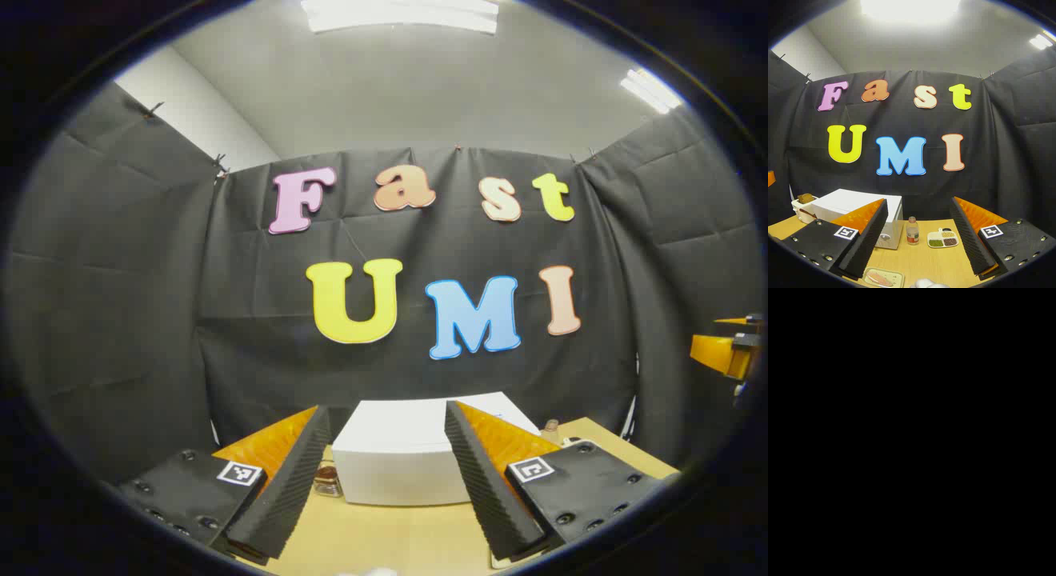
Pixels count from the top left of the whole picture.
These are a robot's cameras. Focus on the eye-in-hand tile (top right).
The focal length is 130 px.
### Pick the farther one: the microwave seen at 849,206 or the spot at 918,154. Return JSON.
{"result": "spot at 918,154"}

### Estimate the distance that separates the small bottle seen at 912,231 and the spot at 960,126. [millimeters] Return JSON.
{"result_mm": 859}

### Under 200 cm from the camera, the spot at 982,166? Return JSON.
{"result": true}

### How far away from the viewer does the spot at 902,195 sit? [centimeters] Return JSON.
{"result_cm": 87.3}

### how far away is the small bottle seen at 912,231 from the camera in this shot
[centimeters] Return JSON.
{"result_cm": 46.4}

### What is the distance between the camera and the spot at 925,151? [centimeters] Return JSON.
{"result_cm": 91.5}

